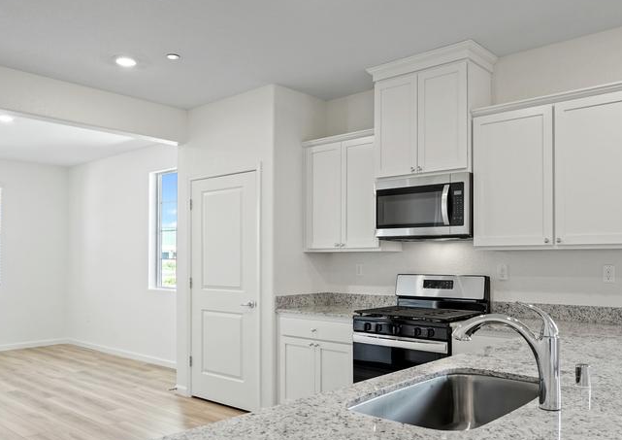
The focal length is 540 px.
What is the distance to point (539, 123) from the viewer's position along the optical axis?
3161 millimetres

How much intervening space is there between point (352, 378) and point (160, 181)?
3951mm

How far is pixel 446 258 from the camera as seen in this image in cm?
384

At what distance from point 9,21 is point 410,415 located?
3.08m

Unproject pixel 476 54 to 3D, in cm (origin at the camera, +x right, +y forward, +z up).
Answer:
(107, 352, 105)

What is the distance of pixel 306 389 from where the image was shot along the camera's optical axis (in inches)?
155

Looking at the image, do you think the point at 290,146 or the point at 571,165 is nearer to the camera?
the point at 571,165

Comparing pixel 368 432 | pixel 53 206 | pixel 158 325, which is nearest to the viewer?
pixel 368 432

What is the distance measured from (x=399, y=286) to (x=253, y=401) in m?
1.48

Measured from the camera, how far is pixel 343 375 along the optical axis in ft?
12.0

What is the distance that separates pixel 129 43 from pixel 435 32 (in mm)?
1888

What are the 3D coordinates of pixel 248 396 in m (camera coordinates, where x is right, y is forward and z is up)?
(-0.50, 4.29, -1.42)

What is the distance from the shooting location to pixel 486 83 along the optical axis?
11.9ft

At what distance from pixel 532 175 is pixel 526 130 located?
0.89ft

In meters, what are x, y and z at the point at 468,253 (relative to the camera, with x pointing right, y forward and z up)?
(1.10, 3.74, -0.24)

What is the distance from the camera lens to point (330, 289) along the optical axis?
4.60 m

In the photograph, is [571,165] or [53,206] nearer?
[571,165]

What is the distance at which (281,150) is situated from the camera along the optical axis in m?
4.33

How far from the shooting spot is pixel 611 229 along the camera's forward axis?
2873 millimetres

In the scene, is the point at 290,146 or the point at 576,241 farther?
the point at 290,146

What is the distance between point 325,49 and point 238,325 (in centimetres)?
226

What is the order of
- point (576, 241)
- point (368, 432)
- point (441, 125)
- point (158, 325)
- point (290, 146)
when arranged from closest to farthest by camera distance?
1. point (368, 432)
2. point (576, 241)
3. point (441, 125)
4. point (290, 146)
5. point (158, 325)

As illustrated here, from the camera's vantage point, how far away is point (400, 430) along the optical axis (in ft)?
3.59
